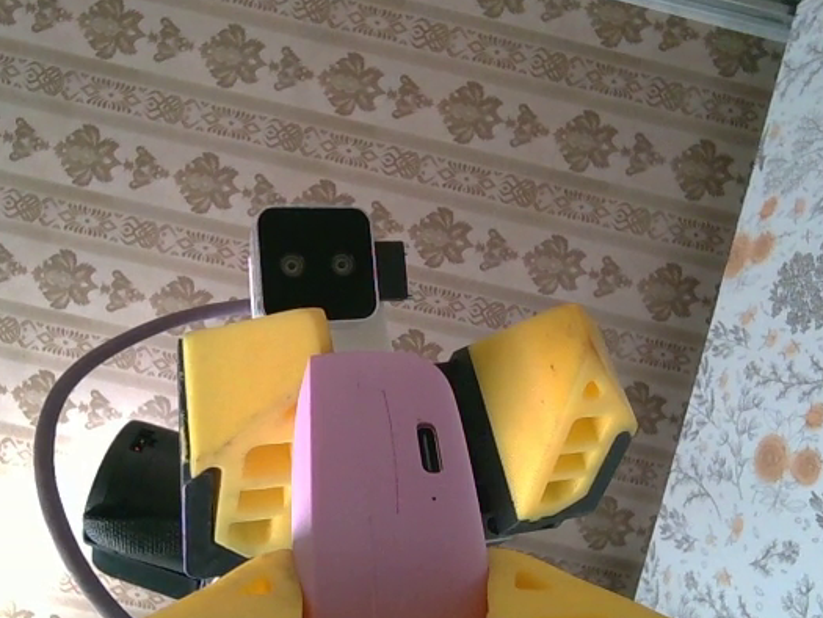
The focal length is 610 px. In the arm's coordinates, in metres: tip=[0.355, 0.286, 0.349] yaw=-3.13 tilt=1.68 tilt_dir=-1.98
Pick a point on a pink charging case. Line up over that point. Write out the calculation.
Pink charging case: pixel (387, 512)
Going straight down, the gripper lands: right of the picture
Error right in the picture ≈ 0.015 m (as if seen from straight overhead; perspective puts the point's pixel left of the landing spot)
Error up in the picture ≈ -0.014 m
Picture right, in the arm's axes = (cos(yaw), sin(yaw)) = (cos(-3.13), sin(-3.13)) = (-1.000, -0.012)
Picture up, in the arm's axes = (-sin(yaw), cos(yaw)) = (0.012, -1.000)
Move = error right * picture right + error up * picture up = 0.015 * (-1.000, -0.012) + (-0.014) * (0.012, -1.000) = (-0.015, 0.014) m
Target = tip + move = (0.355, 0.286) + (-0.015, 0.014) = (0.340, 0.300) m
Distance to move = sqrt((-0.015)^2 + 0.014^2) = 0.021 m
Lined up before the move (within 0.02 m)? 0.021 >= 0.02, so no
